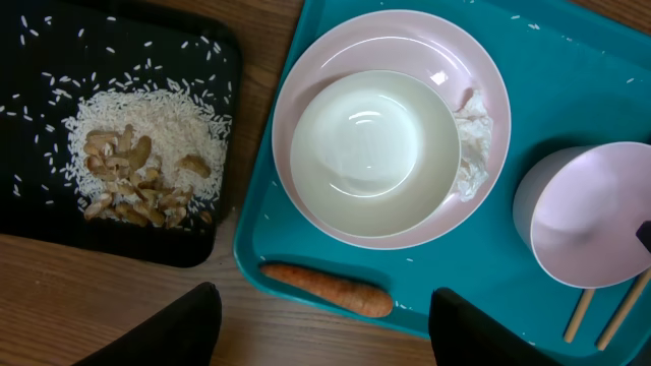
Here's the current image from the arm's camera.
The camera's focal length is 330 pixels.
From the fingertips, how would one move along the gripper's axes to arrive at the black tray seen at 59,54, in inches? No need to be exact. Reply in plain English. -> 8 in left, 2 in up and 8 in forward in the hand's frame.
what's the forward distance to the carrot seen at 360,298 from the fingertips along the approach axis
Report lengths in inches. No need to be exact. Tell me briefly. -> Estimated 6 in.
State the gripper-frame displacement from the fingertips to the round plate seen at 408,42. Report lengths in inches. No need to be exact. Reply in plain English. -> 2 in right, 2 in up and 8 in forward from the fingertips.
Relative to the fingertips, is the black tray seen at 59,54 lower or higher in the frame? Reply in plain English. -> In the frame, the black tray seen at 59,54 appears higher than the fingertips.
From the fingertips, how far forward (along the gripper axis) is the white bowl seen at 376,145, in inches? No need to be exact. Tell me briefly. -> 7 in or so.
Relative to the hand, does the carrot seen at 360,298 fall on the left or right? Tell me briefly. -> Right, judging by the image.
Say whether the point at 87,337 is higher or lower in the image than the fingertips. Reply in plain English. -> In the image, the point at 87,337 appears lower than the fingertips.
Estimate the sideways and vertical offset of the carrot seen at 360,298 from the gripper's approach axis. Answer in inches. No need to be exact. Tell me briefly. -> You'd move 1 in right and 6 in down.
